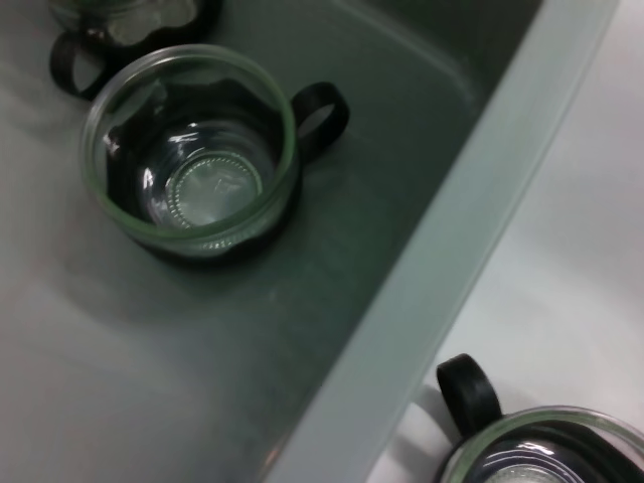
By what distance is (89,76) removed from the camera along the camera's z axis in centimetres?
27.6

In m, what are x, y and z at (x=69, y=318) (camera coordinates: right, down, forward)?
(-0.097, 0.029, 0.244)

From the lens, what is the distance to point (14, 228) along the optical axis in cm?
25.7

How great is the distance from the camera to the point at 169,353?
23.8cm

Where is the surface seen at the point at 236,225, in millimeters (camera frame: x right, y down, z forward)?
(-27, -7, 210)

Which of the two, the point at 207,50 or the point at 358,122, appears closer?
the point at 207,50

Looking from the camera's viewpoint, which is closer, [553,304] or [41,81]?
[553,304]

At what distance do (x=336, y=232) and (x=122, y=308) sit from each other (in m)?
0.091

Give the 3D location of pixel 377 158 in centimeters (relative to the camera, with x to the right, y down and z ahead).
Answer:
(2.7, -3.7, 26.2)

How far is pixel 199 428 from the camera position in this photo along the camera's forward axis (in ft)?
0.750

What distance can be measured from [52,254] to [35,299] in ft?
0.064

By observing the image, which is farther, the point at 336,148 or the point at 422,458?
the point at 336,148

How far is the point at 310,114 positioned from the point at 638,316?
0.150m

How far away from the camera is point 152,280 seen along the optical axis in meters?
0.248

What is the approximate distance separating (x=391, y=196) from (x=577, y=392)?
0.103m

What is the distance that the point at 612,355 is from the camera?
0.235 metres

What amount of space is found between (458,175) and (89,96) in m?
0.221

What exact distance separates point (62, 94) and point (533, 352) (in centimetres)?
22.9

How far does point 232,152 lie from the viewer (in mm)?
250

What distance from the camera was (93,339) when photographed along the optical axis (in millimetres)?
241

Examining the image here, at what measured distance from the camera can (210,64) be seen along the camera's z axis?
230 mm
